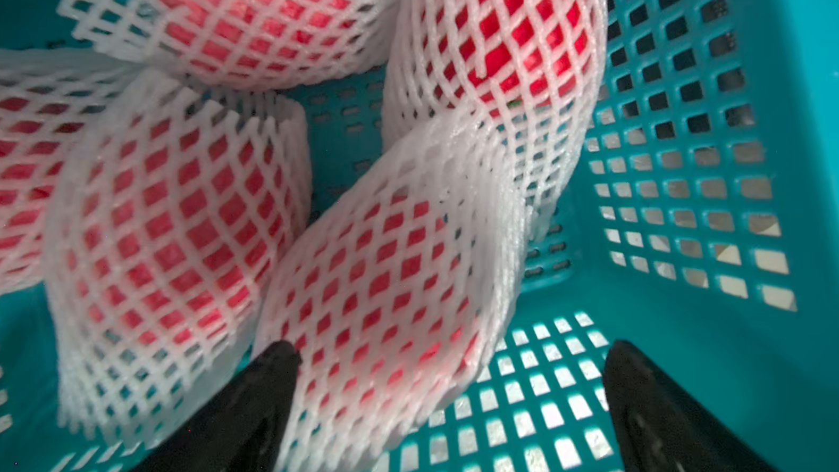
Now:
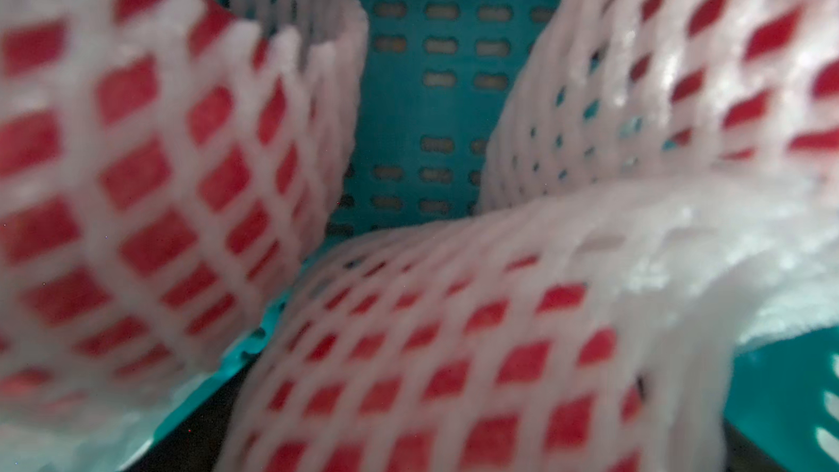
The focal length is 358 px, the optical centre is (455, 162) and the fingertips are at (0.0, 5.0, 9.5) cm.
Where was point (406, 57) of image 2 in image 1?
[333, 122]
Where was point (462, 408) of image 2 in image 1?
[372, 246]
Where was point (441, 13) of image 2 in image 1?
[346, 94]
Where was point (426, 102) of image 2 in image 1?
[350, 142]
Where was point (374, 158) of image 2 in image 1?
[327, 183]
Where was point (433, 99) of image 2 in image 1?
[353, 139]
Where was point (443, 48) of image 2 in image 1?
[352, 111]
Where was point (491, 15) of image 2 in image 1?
[373, 87]
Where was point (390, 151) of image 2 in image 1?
[336, 177]
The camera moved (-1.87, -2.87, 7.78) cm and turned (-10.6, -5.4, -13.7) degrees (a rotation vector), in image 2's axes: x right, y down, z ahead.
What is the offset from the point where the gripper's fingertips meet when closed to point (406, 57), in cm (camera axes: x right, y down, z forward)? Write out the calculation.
Match in image 1: (333, 122)
Lens distortion: small, but non-square pixels can throw off triangulation
Estimated depth ≈ 10.4 cm
Right of the camera ≈ -1.4 cm
Down from the camera ≈ -2.9 cm
Offset = (right, down, depth) - fingertips = (-1.4, -2.9, 10.4) - (0.0, 5.0, 9.5) = (-1.4, -7.9, 0.9) cm
Between the fingers? no
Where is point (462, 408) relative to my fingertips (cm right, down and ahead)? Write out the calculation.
Match in image 1: (372, 246)
Lens distortion: small
With the camera's turn undone = (372, 246) rotated by (10.6, 5.4, 13.7) degrees = (399, 161)
Shift in y = 161 - 408 = -247 px
Pixels from centre = 161 - 162 = -1 px
Depth = (focal length * move down - pixels from centre * move ahead) / shift = (358 * (-2.87) - (-1) * 7.78) / (-247) = (-1027.46 - (-7.78)) / (-247) = -1019.68 / (-247) = 4.1 cm
Right of the camera = (x - centre x) * depth / focal length = (462 - 455) * 4.1 / 358 = 0.1 cm
Down from the camera = (y - centre y) * depth / focal length = (408 - 162) * 4.1 / 358 = 2.8 cm
Offset = (right, down, depth) - fingertips = (0.1, 2.8, 4.1) - (0.0, 5.0, 9.5) = (0.1, -2.2, -5.4) cm
Between the fingers? no
